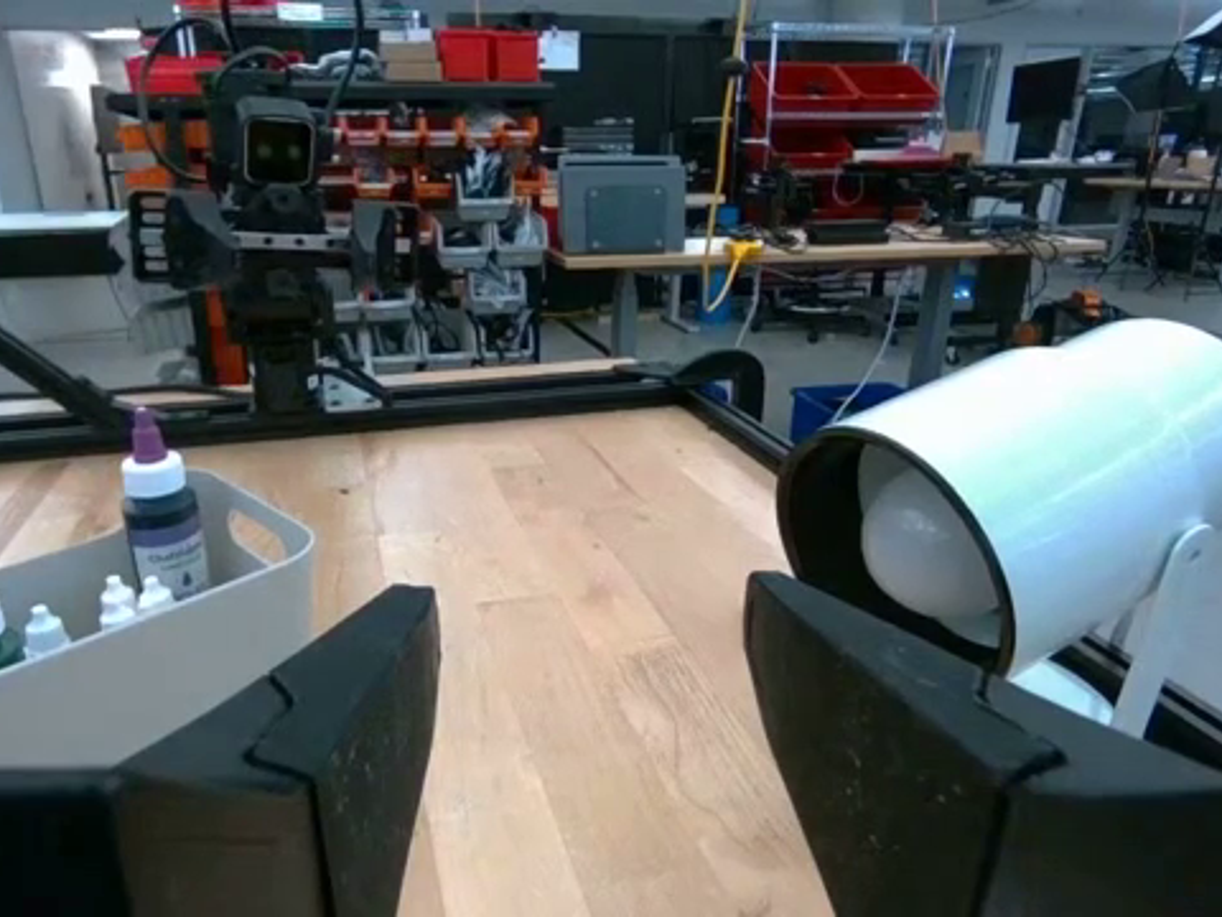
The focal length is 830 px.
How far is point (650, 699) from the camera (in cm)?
37.4
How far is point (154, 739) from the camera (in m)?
0.297
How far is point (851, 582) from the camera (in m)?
0.337
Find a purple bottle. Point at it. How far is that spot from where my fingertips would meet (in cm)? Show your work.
Where the fingertips would meet: at (597, 601), depth ≈ 10.9 cm
Purple bottle: at (159, 508), depth ≈ 36.2 cm
Forward = object depth - fingertip depth = 36.2 - 10.9 = 25.3 cm
Right of the fingertips ≈ -16.8 cm
Down from the fingertips ≈ 0.2 cm
Total distance = √(forward² + right² + down²) = √(25.3² + (-16.8)² + 0.2²) = 30.4 cm
